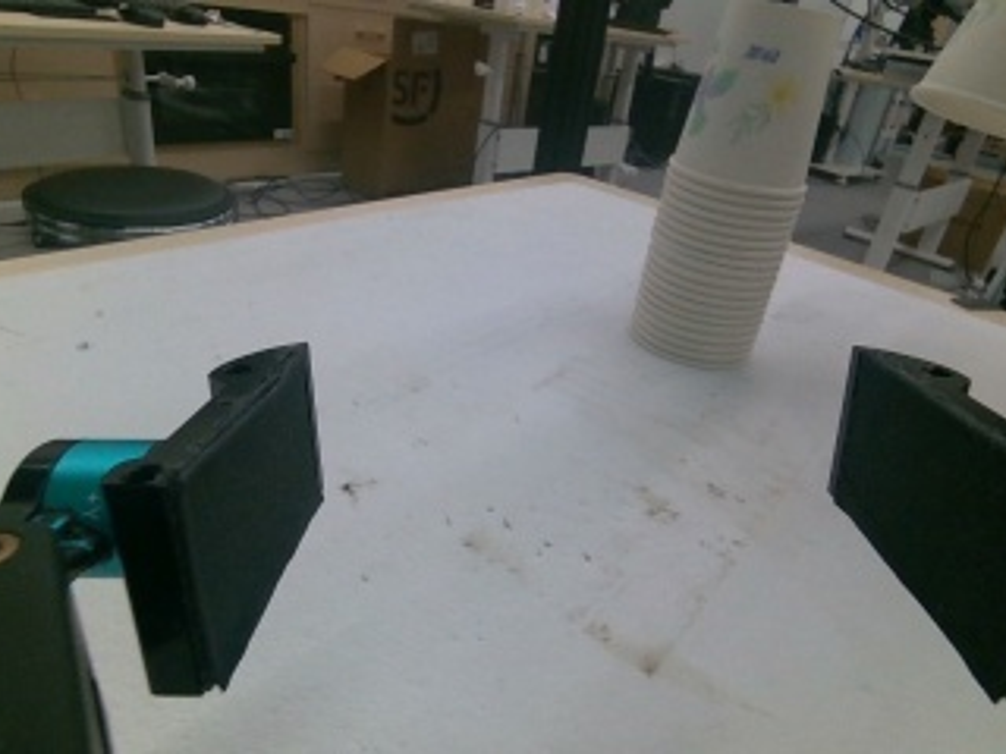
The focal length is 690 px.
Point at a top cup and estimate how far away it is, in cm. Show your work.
Pixel: (749, 133)
Opposite edges: (705, 78), (817, 108)
Apparent span = sqrt((817 - 705)^2 + (108 - 78)^2) = 116 px
Real span ≈ 5.5 cm
Depth = focal length * real span / apparent span = 690 * 5.5 / 116 = 32.7 cm
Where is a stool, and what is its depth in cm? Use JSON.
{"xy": [92, 205], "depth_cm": 104.8}
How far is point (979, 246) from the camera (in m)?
2.800
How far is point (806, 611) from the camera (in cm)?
22.8
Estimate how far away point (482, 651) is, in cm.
19.6
